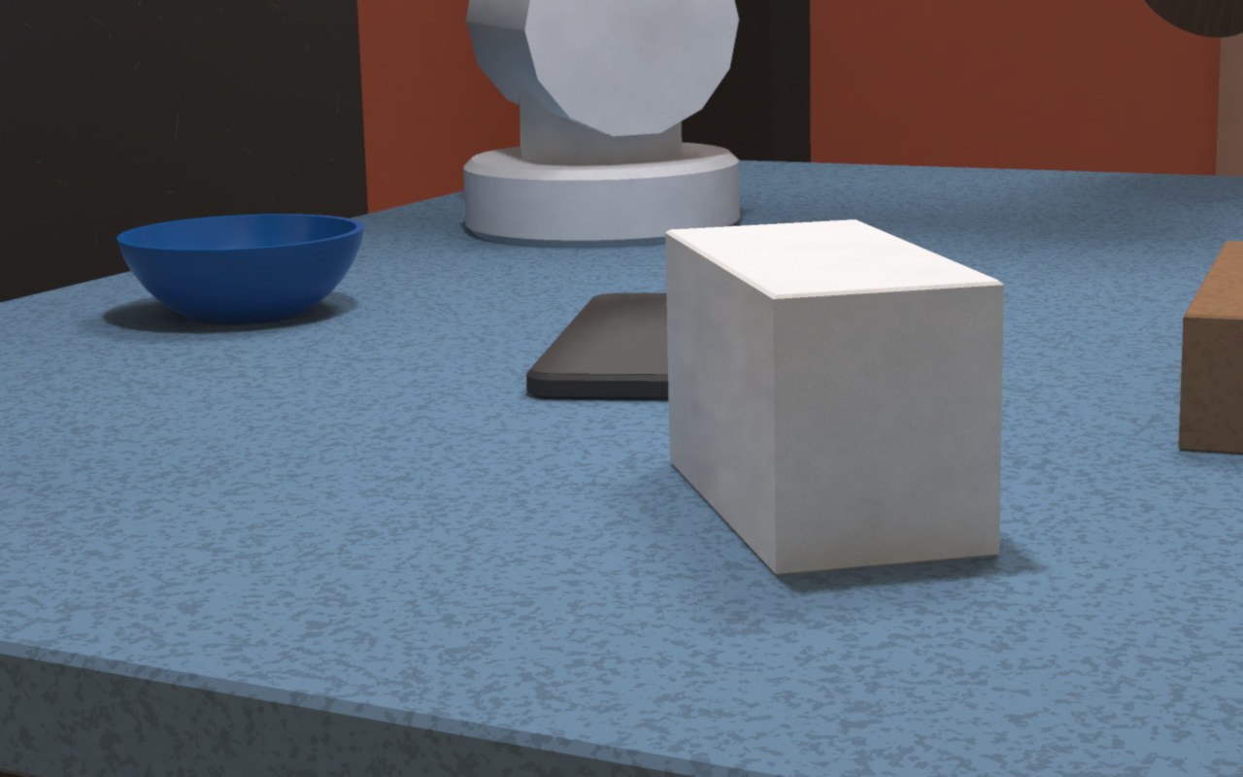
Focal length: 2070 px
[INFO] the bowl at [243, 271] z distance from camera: 75 cm
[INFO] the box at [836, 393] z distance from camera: 46 cm
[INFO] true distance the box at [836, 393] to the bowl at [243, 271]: 35 cm
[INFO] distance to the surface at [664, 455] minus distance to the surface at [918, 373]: 11 cm
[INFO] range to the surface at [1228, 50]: 433 cm
